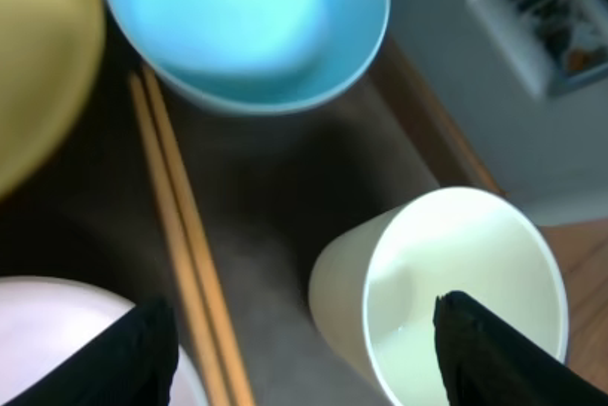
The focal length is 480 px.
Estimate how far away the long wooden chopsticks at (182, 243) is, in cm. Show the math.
Actual span ~ 1.6 cm
Edge pixels: (169, 248), (206, 237)
Apparent span = sqrt((206 - 169)**2 + (248 - 237)**2) = 39 px
Distance = focal length * actual span / apparent span = 480 * 1.6 / 39 = 19.7 cm
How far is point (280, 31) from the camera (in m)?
0.244
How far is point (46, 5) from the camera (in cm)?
20.9
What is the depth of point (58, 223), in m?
0.197
